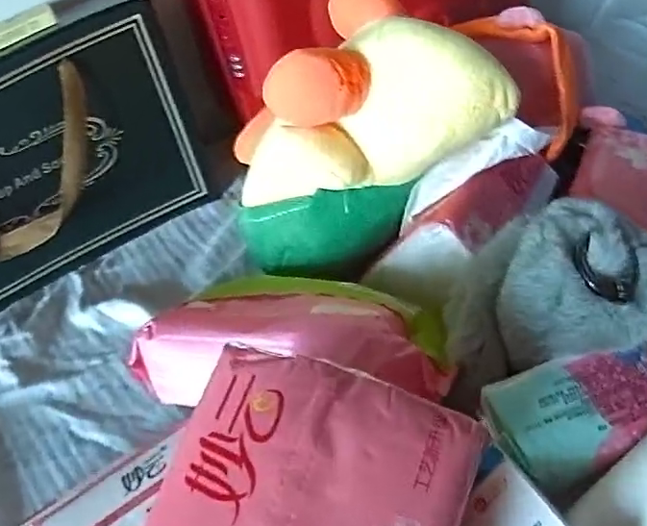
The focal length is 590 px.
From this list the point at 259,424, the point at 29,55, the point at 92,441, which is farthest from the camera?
the point at 29,55

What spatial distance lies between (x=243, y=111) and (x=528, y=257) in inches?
12.04

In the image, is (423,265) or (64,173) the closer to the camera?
(423,265)

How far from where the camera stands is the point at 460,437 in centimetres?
15.6

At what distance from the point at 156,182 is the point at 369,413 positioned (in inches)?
13.03

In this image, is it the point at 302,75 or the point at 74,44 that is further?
the point at 74,44

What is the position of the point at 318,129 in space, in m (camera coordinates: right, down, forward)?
(-0.001, -0.057, 0.249)

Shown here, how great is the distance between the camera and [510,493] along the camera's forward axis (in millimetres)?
172

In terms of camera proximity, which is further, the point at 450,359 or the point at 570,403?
the point at 450,359

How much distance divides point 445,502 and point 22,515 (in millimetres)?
241

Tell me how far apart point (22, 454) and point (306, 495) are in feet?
0.792

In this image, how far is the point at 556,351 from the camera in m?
0.209

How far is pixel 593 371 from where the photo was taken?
0.206 m

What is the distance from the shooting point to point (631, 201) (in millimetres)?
306

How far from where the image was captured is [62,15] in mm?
393

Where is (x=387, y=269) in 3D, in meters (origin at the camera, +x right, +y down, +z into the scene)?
(0.031, 0.003, 0.292)

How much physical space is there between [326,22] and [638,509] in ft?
1.196

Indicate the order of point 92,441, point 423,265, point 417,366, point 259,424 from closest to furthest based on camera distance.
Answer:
point 259,424, point 417,366, point 423,265, point 92,441

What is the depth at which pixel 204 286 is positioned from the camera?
392mm

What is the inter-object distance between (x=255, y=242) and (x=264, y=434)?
16.7 cm

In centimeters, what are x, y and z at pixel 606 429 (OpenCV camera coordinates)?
(10.2, 5.1, 18.8)

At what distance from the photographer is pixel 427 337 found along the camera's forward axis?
9.73 inches

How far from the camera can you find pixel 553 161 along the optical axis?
1.172ft
